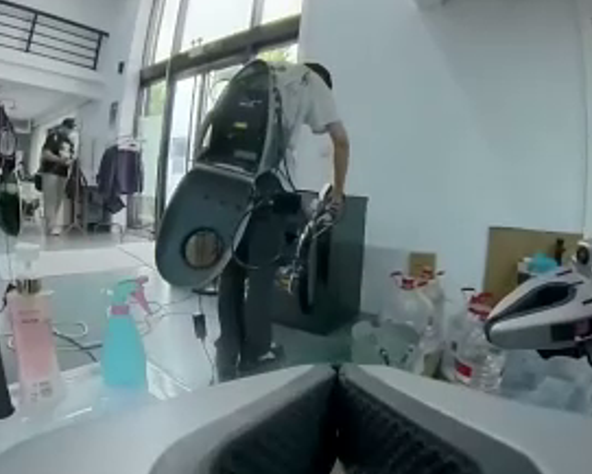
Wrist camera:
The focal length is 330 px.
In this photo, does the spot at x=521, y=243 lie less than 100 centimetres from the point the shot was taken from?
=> no
